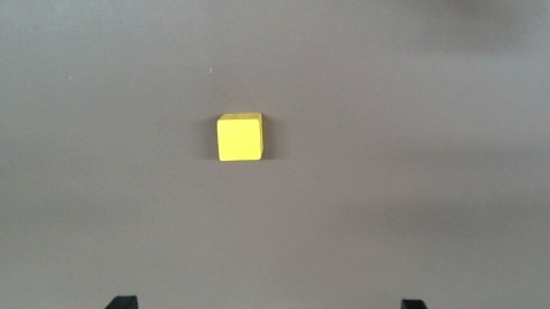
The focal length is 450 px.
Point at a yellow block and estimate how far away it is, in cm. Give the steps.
Pixel: (237, 129)
Edges: (240, 114), (240, 160)
Span in pixels = 160 - 114 = 46 px
Real span ≈ 5.4 cm
Depth = focal length * real span / span in pixels = 450 * 5.4 / 46 = 52.8 cm
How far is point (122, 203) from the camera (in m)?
0.586
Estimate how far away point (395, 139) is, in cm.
57.8
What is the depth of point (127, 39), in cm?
53.7
